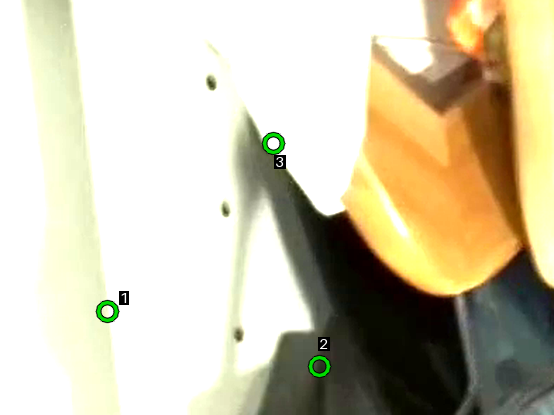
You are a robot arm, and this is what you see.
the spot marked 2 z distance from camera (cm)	14.2
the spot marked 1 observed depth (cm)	27.1
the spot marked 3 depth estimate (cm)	23.9
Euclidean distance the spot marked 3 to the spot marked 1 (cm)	6.7
